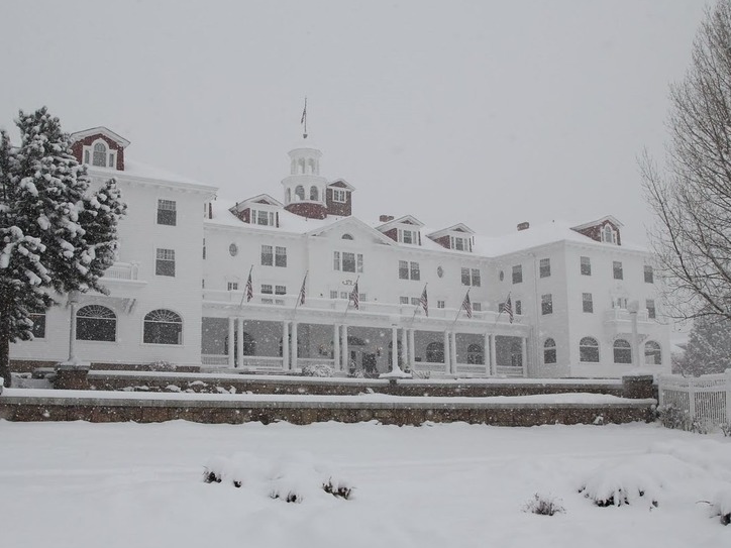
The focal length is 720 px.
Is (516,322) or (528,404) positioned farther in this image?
(516,322)

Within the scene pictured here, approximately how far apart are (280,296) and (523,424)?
19.4 m

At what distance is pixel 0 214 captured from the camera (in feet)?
69.6

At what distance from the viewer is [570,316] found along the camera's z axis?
138 ft

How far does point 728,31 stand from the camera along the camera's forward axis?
1585 centimetres

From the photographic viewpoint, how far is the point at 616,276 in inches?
1774

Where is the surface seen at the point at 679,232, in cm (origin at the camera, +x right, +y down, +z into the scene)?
(715, -95, 1699)

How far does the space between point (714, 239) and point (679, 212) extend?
42.0 inches

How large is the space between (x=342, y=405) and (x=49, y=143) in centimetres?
1322

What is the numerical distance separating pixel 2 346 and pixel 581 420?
16.6 meters

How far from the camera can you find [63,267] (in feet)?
72.4

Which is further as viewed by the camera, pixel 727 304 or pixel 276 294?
pixel 276 294

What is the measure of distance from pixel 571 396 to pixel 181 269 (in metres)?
18.4

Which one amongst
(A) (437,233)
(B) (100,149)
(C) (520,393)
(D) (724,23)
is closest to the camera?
(D) (724,23)

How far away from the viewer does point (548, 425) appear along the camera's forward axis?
18242mm

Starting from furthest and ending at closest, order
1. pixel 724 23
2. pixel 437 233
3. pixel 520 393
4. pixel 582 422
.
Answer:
pixel 437 233 → pixel 520 393 → pixel 582 422 → pixel 724 23

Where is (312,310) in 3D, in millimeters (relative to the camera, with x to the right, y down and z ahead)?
(-2666, 1822, 35767)

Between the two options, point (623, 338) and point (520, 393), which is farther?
point (623, 338)

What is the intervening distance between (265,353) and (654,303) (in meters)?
24.5

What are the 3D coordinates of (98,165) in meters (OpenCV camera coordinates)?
(-11.68, -4.78, 30.58)

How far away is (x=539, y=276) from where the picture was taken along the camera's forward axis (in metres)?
44.5

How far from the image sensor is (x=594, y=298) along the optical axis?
4353 cm

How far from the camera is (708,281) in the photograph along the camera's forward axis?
661 inches
